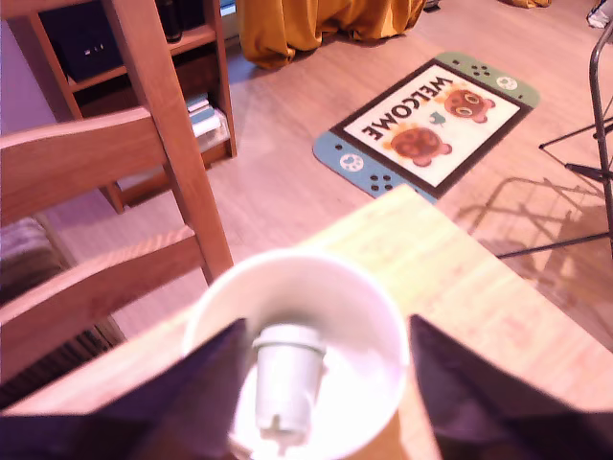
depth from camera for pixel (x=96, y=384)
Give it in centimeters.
around 22.3 centimeters
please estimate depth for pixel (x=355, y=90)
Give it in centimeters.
around 163.8 centimeters
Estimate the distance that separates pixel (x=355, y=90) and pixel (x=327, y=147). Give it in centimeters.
around 34.5 centimeters
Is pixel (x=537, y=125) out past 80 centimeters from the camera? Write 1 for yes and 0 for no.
1
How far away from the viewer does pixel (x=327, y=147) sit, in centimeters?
around 143.6 centimeters
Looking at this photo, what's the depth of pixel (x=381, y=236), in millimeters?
around 290 millimeters
